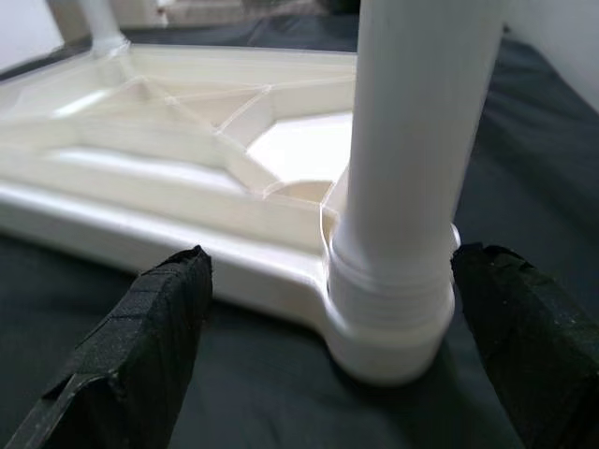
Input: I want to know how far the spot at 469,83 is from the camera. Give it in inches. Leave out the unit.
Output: 3.5
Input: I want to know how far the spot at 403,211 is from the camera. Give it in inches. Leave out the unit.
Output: 4.4
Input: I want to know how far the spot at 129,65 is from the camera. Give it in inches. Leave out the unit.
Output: 16.7
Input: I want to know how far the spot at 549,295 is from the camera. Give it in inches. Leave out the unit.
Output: 2.7
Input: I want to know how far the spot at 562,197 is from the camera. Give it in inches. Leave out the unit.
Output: 8.8
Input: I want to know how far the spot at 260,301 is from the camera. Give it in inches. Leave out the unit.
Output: 6.7
